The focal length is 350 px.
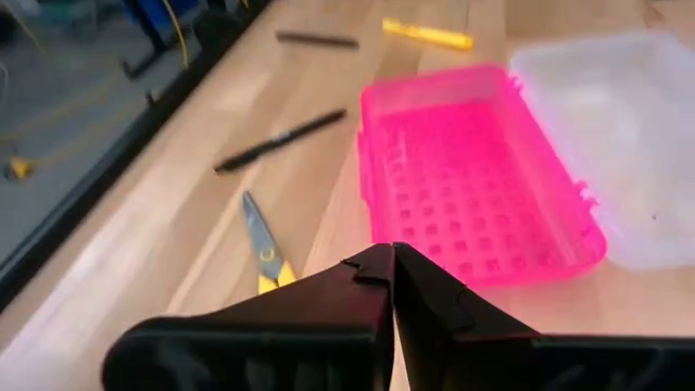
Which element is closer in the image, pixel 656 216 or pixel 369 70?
pixel 656 216

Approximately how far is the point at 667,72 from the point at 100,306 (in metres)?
0.50

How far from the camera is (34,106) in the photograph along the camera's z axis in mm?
2480

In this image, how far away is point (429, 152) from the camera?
30.5cm

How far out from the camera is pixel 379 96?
1.114 feet

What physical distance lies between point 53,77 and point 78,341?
137.20 inches

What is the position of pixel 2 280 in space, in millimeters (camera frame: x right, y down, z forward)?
(-282, 66, 282)

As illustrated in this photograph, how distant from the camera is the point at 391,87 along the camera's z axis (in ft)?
1.10

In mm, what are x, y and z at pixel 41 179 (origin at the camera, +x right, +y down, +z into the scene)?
(-1677, -106, 1889)

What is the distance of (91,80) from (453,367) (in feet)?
10.89

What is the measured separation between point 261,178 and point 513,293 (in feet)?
0.75

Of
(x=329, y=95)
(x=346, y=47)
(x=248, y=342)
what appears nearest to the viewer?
(x=248, y=342)

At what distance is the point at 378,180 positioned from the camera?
0.960 feet

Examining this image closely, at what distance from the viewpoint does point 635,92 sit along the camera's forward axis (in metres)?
0.31

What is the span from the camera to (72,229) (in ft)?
1.06

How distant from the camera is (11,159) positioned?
2084mm

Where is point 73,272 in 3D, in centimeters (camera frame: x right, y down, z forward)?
(-23.2, 6.1, 29.1)

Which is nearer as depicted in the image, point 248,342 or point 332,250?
point 248,342

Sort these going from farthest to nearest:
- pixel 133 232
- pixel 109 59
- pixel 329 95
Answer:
pixel 109 59
pixel 329 95
pixel 133 232

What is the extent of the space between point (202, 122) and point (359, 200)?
233 mm

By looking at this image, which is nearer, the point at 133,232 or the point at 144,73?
the point at 133,232

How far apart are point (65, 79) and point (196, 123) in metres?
3.17

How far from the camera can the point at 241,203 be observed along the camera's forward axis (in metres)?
0.31
